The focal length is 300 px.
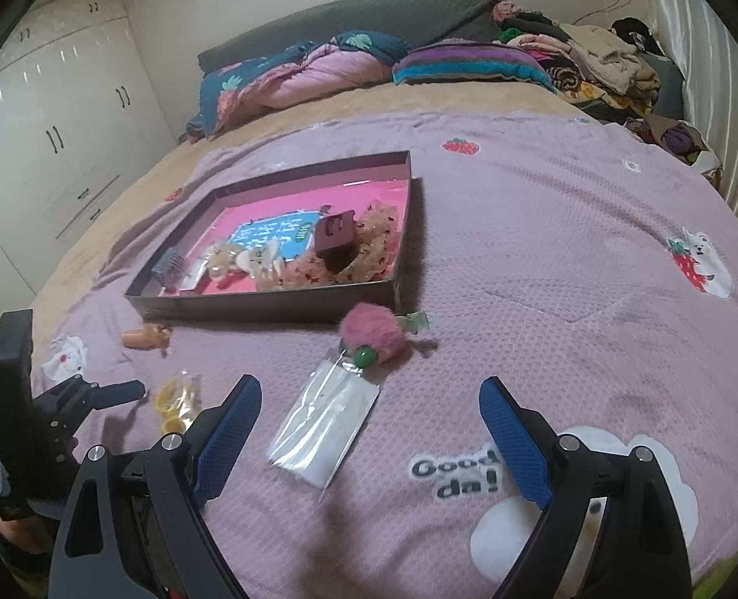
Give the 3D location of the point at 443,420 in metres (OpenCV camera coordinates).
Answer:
(0.041, 0.067, 0.153)

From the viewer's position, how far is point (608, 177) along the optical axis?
0.27m

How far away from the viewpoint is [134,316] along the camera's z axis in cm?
28.9

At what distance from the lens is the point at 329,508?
13.0cm

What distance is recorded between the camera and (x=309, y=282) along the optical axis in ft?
0.74

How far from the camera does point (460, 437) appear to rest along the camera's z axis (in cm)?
14.4

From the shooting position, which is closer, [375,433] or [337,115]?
[375,433]

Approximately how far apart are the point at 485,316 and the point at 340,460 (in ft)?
0.42

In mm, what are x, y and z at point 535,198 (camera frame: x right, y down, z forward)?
(176, -107, 269)

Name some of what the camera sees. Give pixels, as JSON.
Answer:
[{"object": "clear flat packet", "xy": [326, 426]}]

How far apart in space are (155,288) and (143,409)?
166mm

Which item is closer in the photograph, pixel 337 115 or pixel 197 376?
pixel 197 376

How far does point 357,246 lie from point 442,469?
0.16 metres

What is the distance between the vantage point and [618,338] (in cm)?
15.1

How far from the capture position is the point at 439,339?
0.19 meters

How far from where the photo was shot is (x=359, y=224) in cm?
23.9

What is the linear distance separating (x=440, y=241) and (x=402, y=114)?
47.2 centimetres

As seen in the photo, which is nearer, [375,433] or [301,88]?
[375,433]
